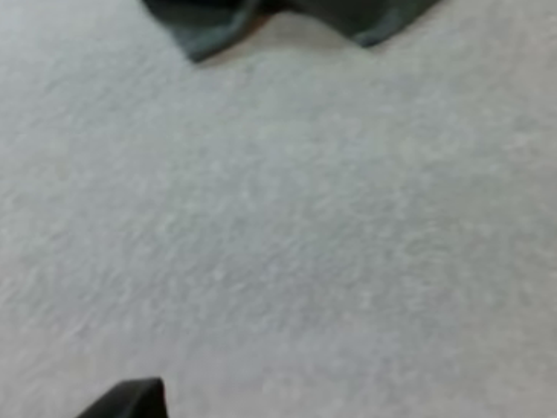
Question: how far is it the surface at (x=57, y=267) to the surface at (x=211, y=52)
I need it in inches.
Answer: about 6.6 inches

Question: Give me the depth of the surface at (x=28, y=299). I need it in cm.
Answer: about 45.8 centimeters

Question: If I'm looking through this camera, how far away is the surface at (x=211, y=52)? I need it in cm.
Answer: about 56.1 centimeters

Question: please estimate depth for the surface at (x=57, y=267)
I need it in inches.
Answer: about 18.4 inches

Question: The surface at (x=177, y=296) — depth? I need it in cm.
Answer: about 43.6 centimeters

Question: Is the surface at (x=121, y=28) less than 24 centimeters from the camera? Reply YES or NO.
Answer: NO

